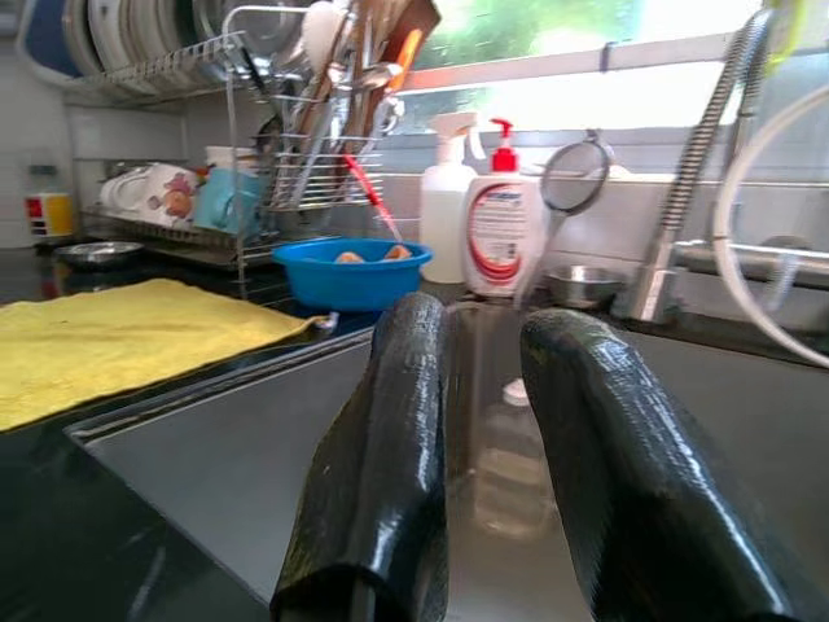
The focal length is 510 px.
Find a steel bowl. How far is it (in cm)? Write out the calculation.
Position in the image: (577, 285)
Edge pixels: (548, 287), (621, 287)
Apparent size = 621 − 548 = 73 px
Real size ≈ 7.2 cm
Distance = focal length × real size / apparent size = 510 × 7.2 / 73 = 50.3 cm
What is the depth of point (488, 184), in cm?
55.8
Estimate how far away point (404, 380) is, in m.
0.070
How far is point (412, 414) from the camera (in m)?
0.064
